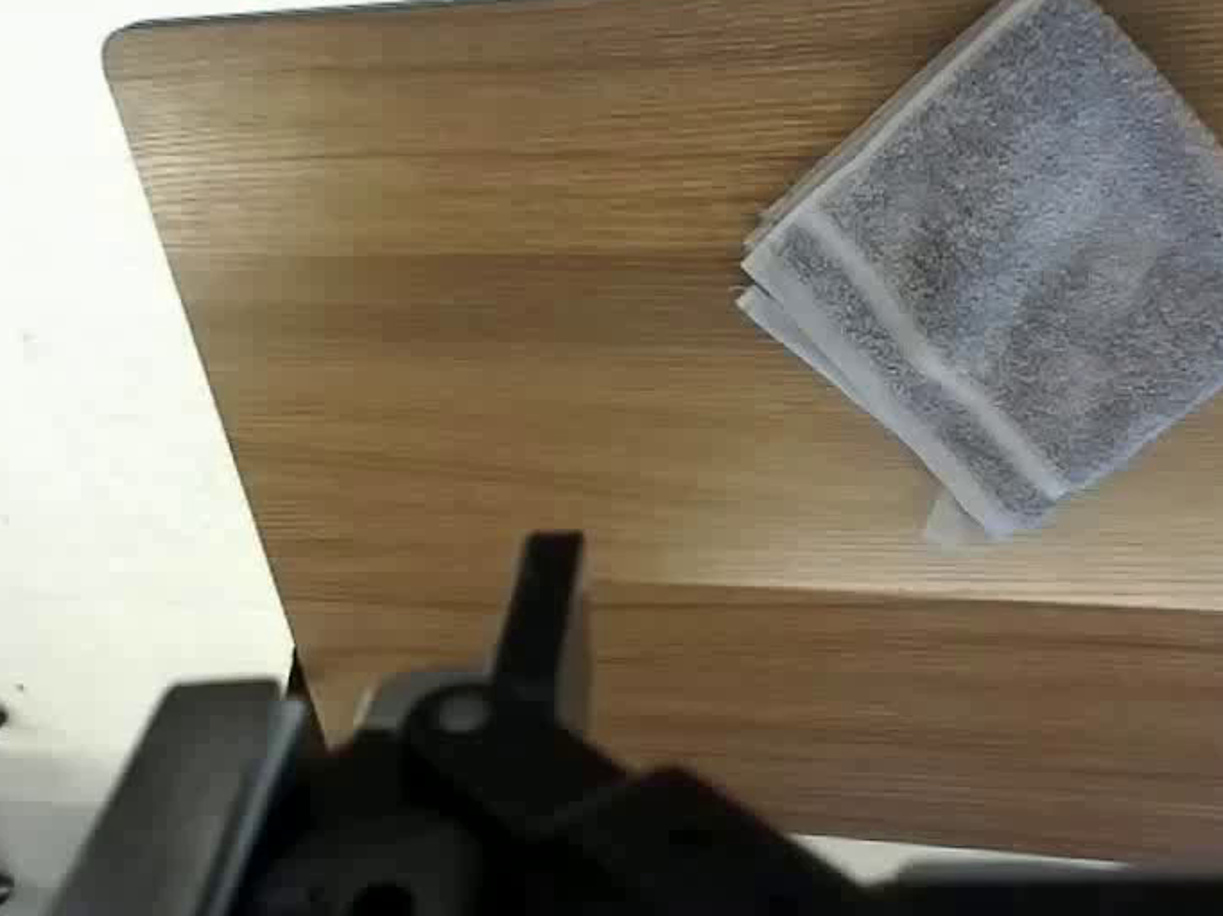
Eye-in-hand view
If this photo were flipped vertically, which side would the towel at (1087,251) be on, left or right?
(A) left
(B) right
B
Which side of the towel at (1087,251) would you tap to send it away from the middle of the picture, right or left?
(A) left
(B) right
A
